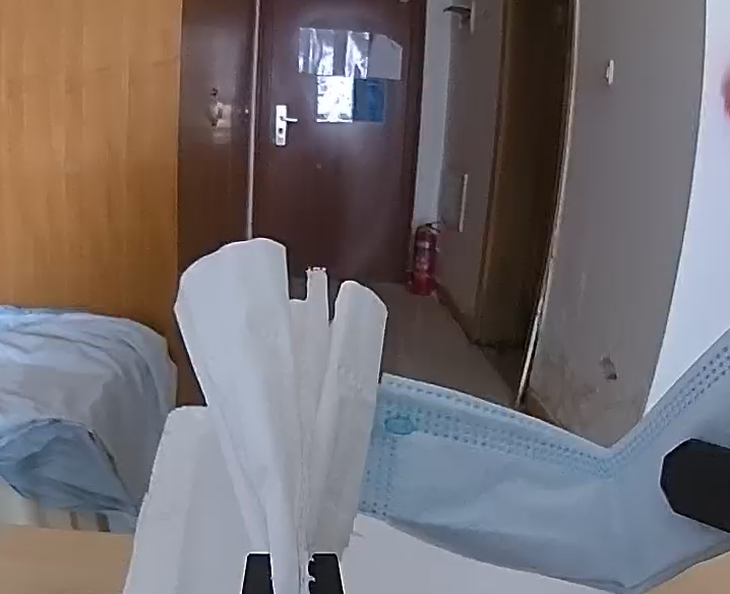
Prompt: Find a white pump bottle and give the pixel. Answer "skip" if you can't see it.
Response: skip

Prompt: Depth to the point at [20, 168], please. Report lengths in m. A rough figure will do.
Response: 1.3 meters.

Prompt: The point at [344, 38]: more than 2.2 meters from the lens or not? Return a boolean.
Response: True

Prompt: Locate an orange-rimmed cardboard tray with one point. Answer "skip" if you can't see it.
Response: skip

